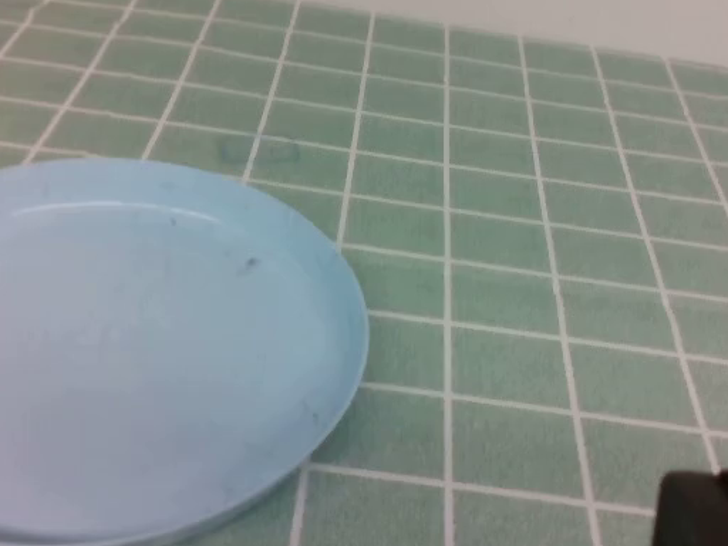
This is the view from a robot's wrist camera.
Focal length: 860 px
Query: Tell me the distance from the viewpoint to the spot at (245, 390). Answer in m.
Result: 0.30m
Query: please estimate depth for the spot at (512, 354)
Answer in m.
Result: 0.34m
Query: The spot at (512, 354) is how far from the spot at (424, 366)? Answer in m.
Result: 0.04m
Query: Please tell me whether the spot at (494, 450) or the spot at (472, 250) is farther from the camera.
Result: the spot at (472, 250)
